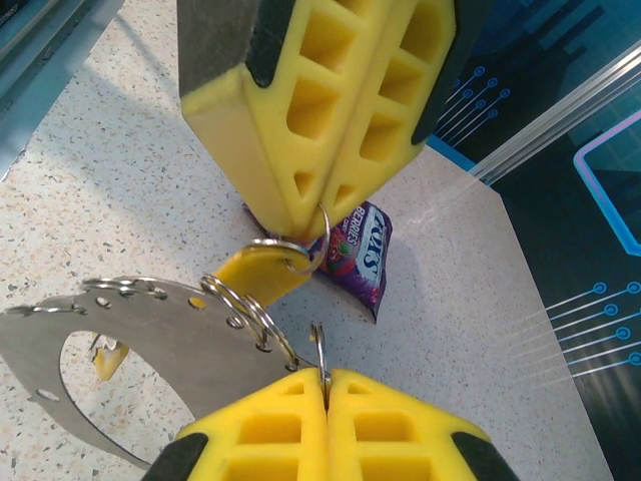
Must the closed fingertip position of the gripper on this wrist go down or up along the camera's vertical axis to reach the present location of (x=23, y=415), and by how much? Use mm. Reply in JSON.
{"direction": "down", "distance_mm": 50}

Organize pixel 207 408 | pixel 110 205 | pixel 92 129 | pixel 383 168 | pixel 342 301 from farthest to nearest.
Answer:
pixel 342 301, pixel 92 129, pixel 110 205, pixel 207 408, pixel 383 168

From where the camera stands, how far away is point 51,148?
0.888 feet

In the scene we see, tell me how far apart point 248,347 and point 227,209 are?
0.250m

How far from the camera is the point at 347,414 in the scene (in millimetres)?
70

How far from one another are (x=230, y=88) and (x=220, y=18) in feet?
0.054

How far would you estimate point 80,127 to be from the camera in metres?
0.293

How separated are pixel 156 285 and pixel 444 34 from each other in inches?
3.49

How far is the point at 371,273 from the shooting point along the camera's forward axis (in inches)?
14.52

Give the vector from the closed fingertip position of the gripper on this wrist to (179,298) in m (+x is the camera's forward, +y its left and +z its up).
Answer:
(0.006, 0.037, 0.021)

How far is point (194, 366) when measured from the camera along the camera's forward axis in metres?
0.117

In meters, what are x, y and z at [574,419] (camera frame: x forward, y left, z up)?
(0.511, -0.333, -0.230)

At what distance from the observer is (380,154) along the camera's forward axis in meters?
0.094

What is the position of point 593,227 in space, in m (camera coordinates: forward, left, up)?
(0.626, -0.438, 0.027)

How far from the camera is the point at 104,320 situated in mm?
109

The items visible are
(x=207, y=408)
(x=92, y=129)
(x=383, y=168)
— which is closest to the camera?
(x=383, y=168)

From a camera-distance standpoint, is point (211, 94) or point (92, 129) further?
point (92, 129)

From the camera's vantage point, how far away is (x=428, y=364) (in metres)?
0.393

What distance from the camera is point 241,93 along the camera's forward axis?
68 mm

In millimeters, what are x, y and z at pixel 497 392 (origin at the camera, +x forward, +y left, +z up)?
(440, -198, -167)

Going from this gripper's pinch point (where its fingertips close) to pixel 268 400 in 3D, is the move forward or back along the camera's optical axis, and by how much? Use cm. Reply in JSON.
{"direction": "back", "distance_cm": 1.8}

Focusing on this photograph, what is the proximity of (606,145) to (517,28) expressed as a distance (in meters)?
0.249

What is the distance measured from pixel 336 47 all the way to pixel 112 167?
27.0cm

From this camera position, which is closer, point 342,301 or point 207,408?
point 207,408

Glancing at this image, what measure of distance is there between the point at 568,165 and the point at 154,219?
2.333ft

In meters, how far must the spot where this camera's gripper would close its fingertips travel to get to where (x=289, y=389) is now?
0.015
